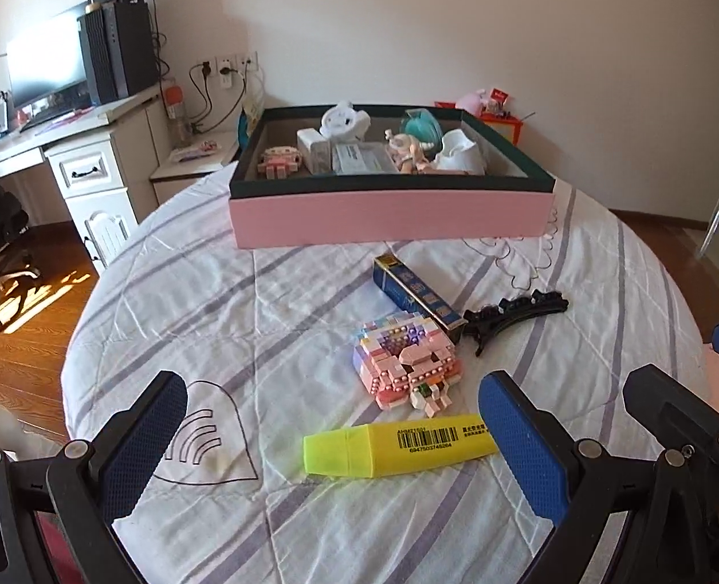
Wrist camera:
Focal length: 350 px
Question: What is the distance between pixel (220, 141) and the blue slim box at (419, 296), measured point to point?
A. 1.276 meters B. 0.702 meters C. 2.321 meters
Answer: A

Question: What is the distance between pixel (453, 502) and the pink box at (390, 216), measured point to point?
A. 0.352 meters B. 0.207 meters C. 1.016 meters D. 0.598 meters
Answer: B

Question: What is the distance between the yellow highlighter at (399, 444) and the round table at (281, 554), measured point to point?
A. 0.127 meters B. 0.224 meters C. 0.394 meters D. 0.072 meters
Answer: D

Question: What is the distance between the black hair clip at (516, 312) and pixel (454, 433), measured point to point?
A. 0.062 meters B. 0.103 meters
Answer: B

Question: What is the distance between pixel (378, 423) and pixel (588, 121), measured point to point?
A. 1.927 meters B. 3.662 meters C. 6.958 meters
Answer: A

Question: What is the distance between pixel (255, 299) and pixel (461, 156), measured point to point?
A. 0.237 meters B. 0.114 meters
Answer: A

